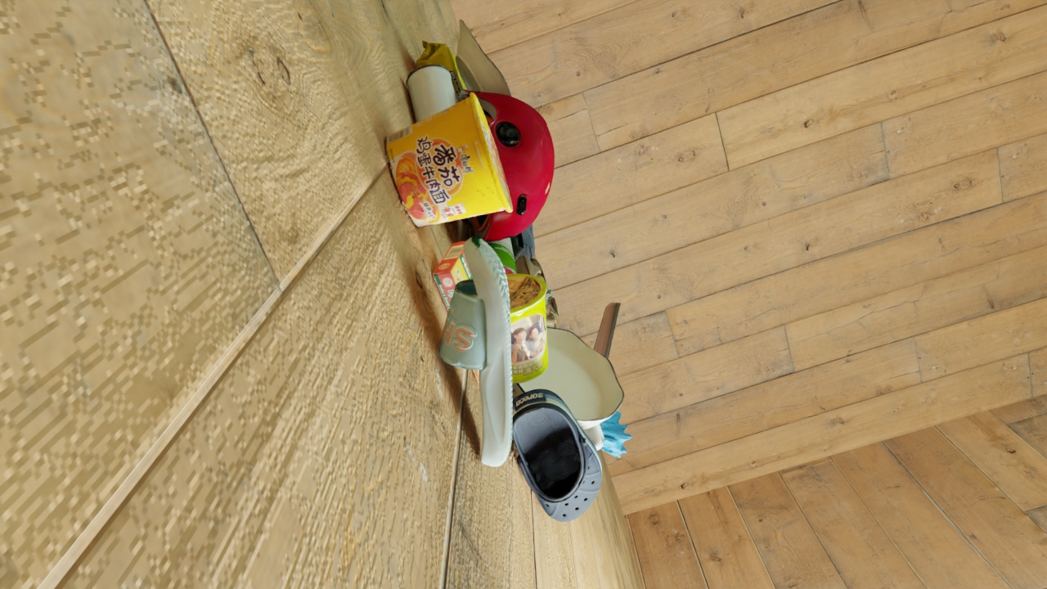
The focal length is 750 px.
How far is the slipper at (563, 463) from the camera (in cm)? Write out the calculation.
Edge pixels: (516, 395), (589, 508)
Real size across the view ≈ 18.5 cm
Size in pixels = √((589 - 516)² + (508 - 395)²) = 135 px
Distance from the camera = focal length × real size / size in pixels = 750 × 18.5 / 135 = 102.8 cm
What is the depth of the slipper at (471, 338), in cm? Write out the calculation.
Edge pixels: (472, 237), (481, 461)
Real size across the view ≈ 23.1 cm
Size in pixels = √((481 - 472)² + (461 - 237)²) = 224 px
Distance from the camera = focal length × real size / size in pixels = 750 × 23.1 / 224 = 77.3 cm
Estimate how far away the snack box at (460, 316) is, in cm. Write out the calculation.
Edge pixels: (455, 242), (464, 369)
Real size across the view ≈ 15.2 cm
Size in pixels = √((464 - 455)² + (369 - 242)²) = 127 px
Distance from the camera = focal length × real size / size in pixels = 750 × 15.2 / 127 = 89.8 cm
